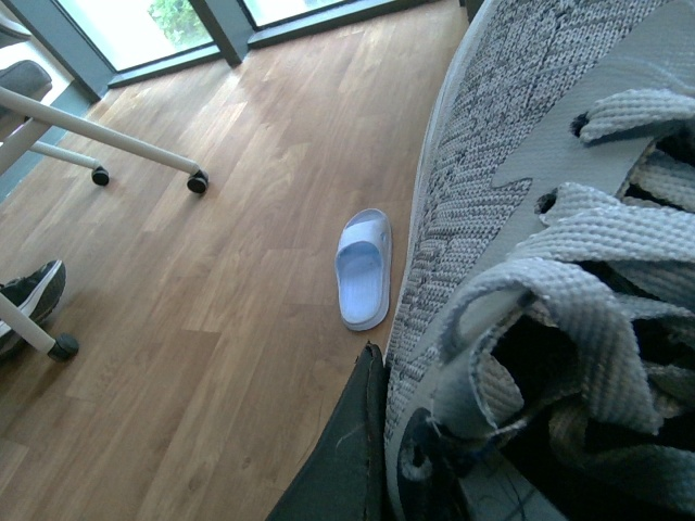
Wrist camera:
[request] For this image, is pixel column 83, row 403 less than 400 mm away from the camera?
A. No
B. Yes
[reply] A.
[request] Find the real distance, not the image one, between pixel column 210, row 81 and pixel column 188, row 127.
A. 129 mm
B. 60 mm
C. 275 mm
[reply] C.
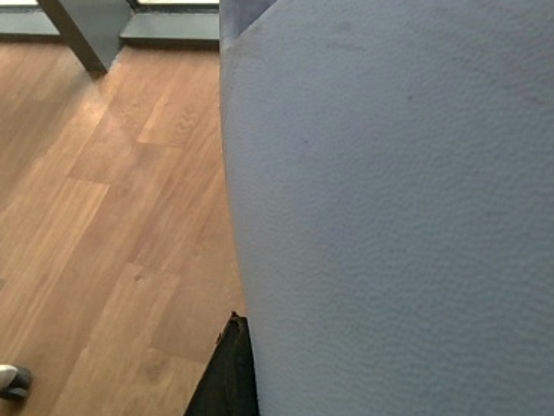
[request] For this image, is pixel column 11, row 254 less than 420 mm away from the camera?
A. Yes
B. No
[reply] B.
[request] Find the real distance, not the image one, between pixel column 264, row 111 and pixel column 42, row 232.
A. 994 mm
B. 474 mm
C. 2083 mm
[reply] A.
